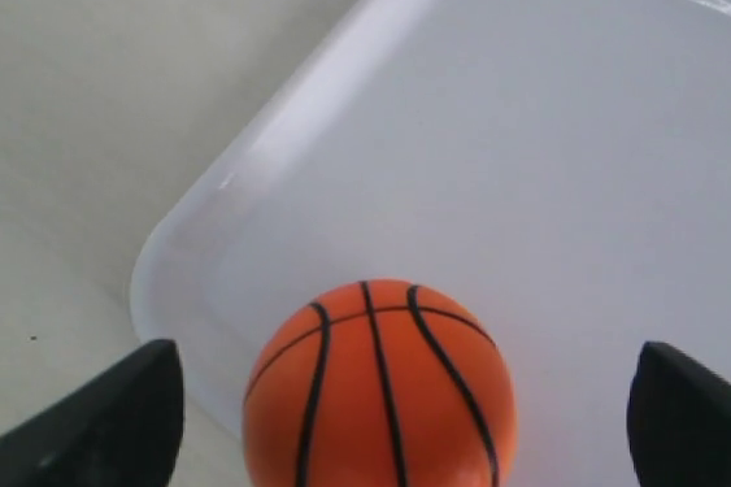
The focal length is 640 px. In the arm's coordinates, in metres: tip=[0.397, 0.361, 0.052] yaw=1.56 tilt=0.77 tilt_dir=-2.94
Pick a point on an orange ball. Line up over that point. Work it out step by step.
Orange ball: at (379, 416)
Spot straight below the gripper: (410, 386)
Gap right in the picture: about -0.005 m
Gap up in the picture: about -0.005 m
Picture right, in the arm's axes = (cos(yaw), sin(yaw)) = (cos(1.56), sin(1.56)) = (0.011, 1.000)
Picture up, in the arm's axes = (-sin(yaw), cos(yaw)) = (-1.000, 0.011)
Move = gap right * picture right + gap up * picture up = -0.005 * (0.011, 1.000) + (-0.005) * (-1.000, 0.011) = (0.005, -0.005) m
Goal = tip + move = (0.397, 0.361) + (0.005, -0.005) = (0.402, 0.356) m
Length of the move = sqrt(0.005^2 + (-0.005)^2) = 0.007 m
Lined up already (within 0.02 m)? 0.007 < 0.02, so yes
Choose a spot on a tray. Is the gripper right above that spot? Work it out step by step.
Tray: at (623, 140)
Spot straight below the gripper: (410, 386)
Gap right in the picture: about 0.053 m
Gap up in the picture: about 0.077 m
Picture right, in the arm's axes = (cos(yaw), sin(yaw)) = (cos(1.56), sin(1.56)) = (0.011, 1.000)
Picture up, in the arm's axes = (-sin(yaw), cos(yaw)) = (-1.000, 0.011)
Move = gap right * picture right + gap up * picture up = 0.053 * (0.011, 1.000) + 0.077 * (-1.000, 0.011) = (-0.076, 0.054) m
Goal = tip + move = (0.397, 0.361) + (-0.076, 0.054) = (0.321, 0.415) m
Length of the move = sqrt((-0.076)^2 + 0.054^2) = 0.093 m
Lined up (within 0.02 m)? 0.093 >= 0.02, so no
